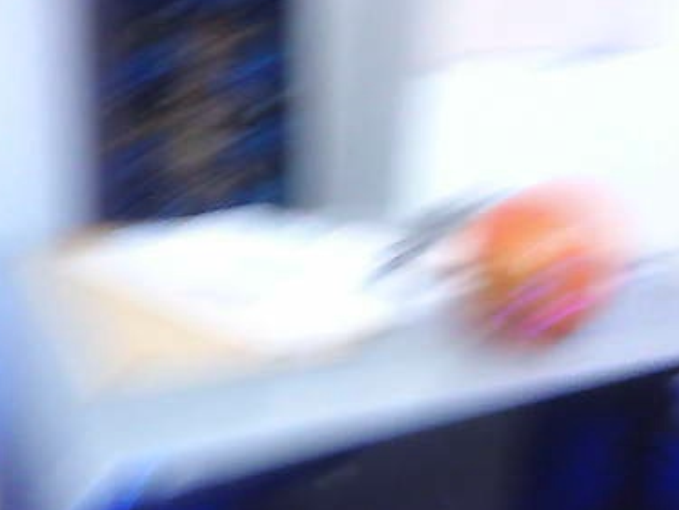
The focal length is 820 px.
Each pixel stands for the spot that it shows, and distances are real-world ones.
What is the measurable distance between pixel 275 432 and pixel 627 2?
77.3cm

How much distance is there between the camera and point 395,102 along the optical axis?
85.7 cm

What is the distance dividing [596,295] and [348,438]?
0.150 m

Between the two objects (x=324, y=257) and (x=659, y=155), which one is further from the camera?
(x=659, y=155)

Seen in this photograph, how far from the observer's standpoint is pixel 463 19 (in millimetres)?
835

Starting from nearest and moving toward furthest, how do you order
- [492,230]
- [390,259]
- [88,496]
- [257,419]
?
[88,496]
[257,419]
[492,230]
[390,259]

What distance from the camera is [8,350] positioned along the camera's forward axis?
39.6cm

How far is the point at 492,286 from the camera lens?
0.414 metres

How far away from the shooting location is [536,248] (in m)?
0.406

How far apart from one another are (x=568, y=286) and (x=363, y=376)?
10.7cm

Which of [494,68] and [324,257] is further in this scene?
[494,68]

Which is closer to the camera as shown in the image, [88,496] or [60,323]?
[88,496]

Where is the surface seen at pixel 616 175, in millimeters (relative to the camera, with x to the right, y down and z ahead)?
(323, -92, 1017)

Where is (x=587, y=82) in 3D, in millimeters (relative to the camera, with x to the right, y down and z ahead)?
(268, -187, 946)

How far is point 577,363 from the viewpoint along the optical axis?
1.405ft

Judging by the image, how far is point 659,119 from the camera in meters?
1.026

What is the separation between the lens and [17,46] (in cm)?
80.7

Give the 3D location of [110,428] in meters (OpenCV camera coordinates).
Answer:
(-0.093, 0.071, 0.327)

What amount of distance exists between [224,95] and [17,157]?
0.746 ft

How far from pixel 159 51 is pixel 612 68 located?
0.502 m

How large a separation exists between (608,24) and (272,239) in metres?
0.527

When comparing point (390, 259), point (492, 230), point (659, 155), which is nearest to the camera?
point (492, 230)

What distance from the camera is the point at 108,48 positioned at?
769 millimetres
